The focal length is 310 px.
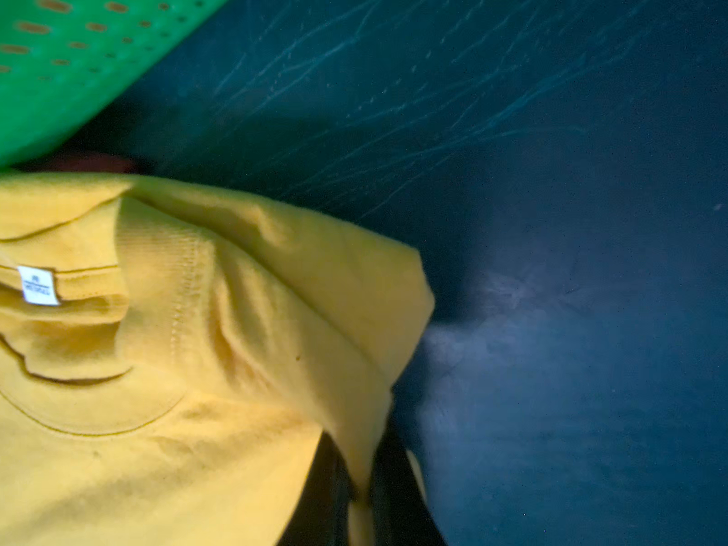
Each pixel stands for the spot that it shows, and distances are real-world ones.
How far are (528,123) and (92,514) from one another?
261 millimetres

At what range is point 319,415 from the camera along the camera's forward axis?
8.3 cm

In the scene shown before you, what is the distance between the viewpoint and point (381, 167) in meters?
0.106

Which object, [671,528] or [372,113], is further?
[671,528]

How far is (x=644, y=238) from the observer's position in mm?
101

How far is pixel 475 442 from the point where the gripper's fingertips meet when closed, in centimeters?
6.4

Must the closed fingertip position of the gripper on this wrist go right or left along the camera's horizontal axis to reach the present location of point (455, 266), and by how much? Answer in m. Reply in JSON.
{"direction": "right", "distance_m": 0.038}

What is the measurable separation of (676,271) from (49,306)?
0.785 feet

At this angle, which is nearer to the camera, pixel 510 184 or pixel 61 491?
pixel 510 184

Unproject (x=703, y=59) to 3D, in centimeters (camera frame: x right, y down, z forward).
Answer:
(9.1, -5.4, 8.7)

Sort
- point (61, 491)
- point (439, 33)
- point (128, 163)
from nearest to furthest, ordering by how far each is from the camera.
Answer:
1. point (439, 33)
2. point (128, 163)
3. point (61, 491)

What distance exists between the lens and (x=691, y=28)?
0.085 m

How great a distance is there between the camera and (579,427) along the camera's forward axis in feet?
0.400

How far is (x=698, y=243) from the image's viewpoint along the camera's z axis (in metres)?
0.099

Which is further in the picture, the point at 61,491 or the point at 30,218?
the point at 61,491

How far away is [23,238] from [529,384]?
20.5 centimetres

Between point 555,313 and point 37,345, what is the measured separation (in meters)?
0.217

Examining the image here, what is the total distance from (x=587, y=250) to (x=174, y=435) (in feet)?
0.567

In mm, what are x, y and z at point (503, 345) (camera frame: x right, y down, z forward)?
(51, 25, 118)

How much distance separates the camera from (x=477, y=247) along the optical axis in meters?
0.109

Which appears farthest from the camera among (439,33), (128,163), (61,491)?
(61,491)

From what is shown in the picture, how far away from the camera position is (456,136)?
0.329 feet

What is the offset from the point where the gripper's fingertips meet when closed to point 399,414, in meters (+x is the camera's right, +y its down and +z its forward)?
(0.020, 0.008, 0.038)

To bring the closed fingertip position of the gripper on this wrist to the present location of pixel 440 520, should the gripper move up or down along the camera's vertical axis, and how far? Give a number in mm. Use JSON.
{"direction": "down", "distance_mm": 58}

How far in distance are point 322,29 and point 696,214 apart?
0.126 meters

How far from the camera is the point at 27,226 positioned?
110 mm

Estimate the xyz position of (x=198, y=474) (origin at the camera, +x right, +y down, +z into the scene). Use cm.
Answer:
(-7.2, 8.1, 13.0)
